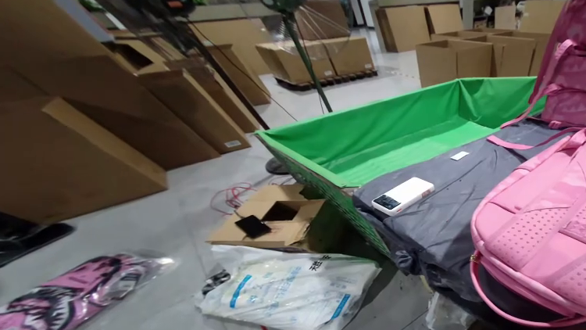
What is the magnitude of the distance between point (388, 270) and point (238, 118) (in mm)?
2538

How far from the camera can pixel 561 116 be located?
57.8 centimetres

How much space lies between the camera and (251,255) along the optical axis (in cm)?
125.1

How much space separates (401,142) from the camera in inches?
84.36

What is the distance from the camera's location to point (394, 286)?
0.983m

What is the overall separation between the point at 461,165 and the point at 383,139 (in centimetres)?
160.9

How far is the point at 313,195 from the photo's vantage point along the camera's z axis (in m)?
1.347

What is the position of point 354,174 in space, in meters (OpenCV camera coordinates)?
(0.333, 0.059, 1.757)

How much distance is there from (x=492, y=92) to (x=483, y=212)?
2018mm

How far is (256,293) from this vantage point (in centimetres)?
114.6

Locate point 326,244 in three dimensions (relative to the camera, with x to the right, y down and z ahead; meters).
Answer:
(0.094, 0.448, 1.146)

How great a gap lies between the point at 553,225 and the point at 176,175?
3126mm

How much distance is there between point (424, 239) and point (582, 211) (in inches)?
11.35

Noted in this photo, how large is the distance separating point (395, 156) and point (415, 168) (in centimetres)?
142.2

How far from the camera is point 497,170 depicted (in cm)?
51.1

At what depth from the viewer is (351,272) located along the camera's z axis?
99.8 centimetres

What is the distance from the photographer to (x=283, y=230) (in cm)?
118.0

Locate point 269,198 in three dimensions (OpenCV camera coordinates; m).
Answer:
(-0.116, 0.212, 1.429)
